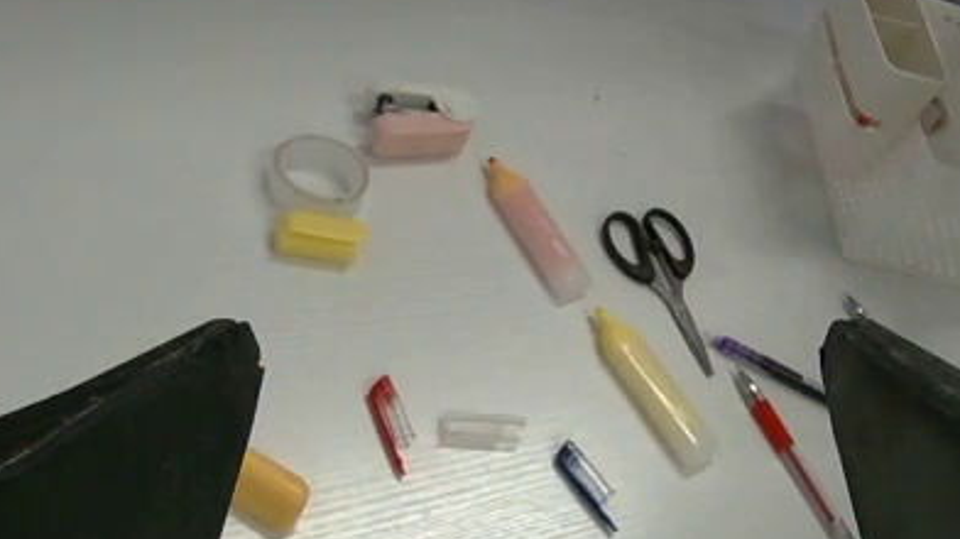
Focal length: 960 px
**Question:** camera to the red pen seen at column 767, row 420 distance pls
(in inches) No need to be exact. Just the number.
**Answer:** 21

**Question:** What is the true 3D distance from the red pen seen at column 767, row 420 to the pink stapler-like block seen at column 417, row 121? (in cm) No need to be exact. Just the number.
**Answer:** 26

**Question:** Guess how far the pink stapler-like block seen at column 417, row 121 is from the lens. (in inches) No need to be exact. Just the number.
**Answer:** 22

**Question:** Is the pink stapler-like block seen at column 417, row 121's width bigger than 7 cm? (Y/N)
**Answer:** N.

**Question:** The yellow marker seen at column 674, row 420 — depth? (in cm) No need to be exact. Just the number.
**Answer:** 50

